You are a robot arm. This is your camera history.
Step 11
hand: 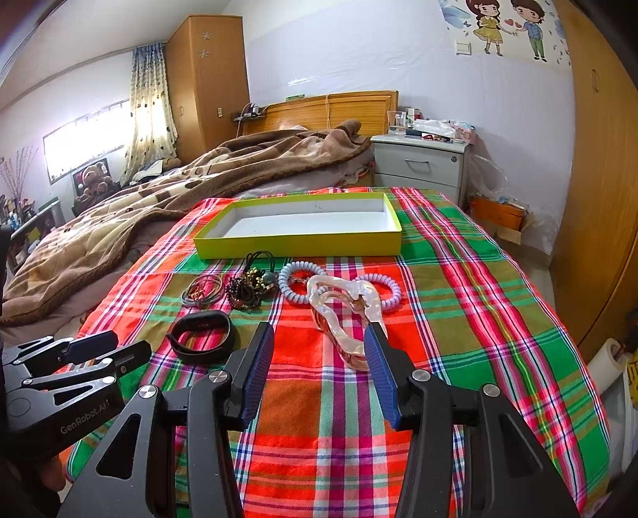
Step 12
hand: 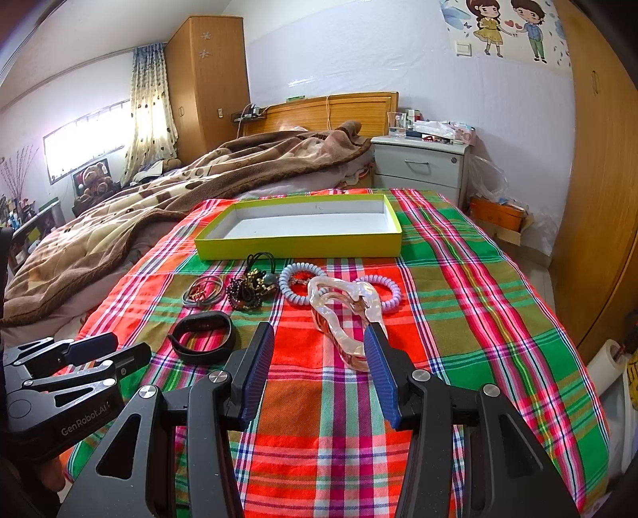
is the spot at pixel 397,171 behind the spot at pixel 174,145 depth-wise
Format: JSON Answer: {"result": false}
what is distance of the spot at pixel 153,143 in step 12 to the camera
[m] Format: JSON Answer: {"result_m": 1.937}
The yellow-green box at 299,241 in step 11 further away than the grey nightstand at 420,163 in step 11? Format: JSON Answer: {"result": false}
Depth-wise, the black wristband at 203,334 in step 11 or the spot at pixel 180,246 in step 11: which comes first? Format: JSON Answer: {"result": "black wristband at 203,334 in step 11"}
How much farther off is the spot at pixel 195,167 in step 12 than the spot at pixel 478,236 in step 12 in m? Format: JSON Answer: {"result_m": 0.929}
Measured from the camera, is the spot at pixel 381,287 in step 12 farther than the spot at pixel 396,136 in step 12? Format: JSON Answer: {"result": false}
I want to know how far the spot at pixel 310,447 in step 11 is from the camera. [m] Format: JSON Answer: {"result_m": 0.124}
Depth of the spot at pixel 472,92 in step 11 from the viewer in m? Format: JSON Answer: {"result_m": 0.872}
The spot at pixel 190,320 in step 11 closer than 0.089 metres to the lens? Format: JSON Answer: {"result": false}
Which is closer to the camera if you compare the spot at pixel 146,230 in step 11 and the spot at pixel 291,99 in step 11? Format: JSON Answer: {"result": "spot at pixel 146,230 in step 11"}
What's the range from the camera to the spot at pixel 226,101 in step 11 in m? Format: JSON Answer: {"result_m": 1.736}
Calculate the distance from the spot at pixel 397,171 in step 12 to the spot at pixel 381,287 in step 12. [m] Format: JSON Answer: {"result_m": 0.857}
